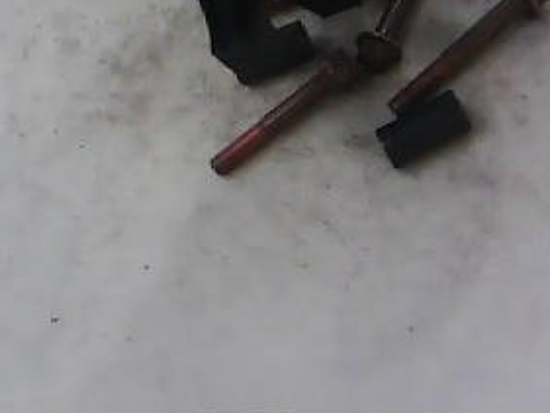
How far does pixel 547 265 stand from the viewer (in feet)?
1.165

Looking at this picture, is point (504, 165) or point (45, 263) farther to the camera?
point (45, 263)

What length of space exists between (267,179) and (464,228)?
0.287ft

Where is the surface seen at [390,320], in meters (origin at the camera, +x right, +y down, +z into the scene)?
(0.044, 0.043, 0.367)

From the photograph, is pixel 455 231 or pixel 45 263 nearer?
pixel 455 231

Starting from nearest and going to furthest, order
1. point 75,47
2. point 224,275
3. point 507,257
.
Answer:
point 507,257, point 224,275, point 75,47

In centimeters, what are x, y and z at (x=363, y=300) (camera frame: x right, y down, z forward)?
(3.4, 3.7, 37.4)

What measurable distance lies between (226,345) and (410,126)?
0.375ft

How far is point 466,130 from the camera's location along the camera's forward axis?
0.379 meters

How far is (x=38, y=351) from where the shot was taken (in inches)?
16.38

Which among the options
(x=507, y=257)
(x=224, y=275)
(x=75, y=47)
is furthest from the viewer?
(x=75, y=47)

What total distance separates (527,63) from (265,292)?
139 millimetres

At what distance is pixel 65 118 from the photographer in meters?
0.461

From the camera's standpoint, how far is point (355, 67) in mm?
403

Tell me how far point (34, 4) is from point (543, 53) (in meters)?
0.259

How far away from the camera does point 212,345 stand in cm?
38.9

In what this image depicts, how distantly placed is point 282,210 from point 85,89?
128 millimetres

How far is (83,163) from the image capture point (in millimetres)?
447

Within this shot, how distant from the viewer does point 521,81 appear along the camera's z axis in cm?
38.6

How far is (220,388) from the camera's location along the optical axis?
1.249 feet

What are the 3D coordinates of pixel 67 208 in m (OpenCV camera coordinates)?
(-0.096, 0.001, 0.440)

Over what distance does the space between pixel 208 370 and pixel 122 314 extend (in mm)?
49
